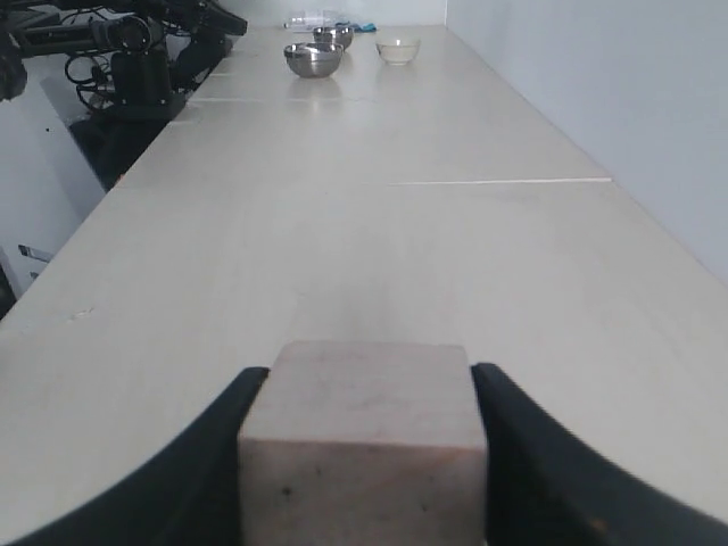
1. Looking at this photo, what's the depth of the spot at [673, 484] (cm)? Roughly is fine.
38 cm
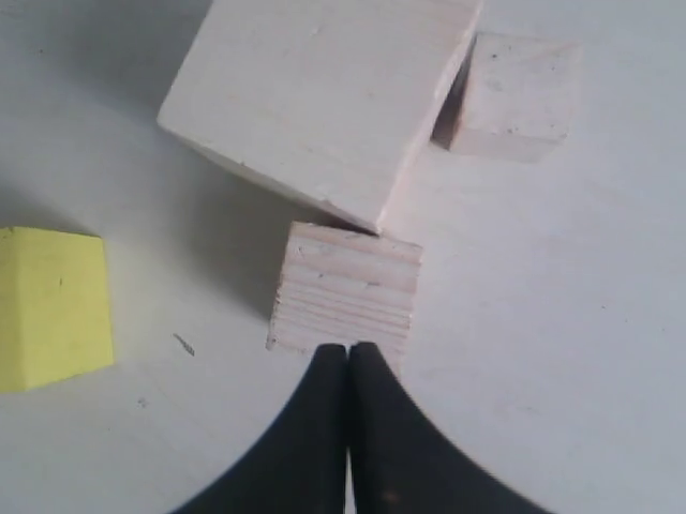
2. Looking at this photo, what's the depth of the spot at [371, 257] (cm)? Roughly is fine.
19 cm
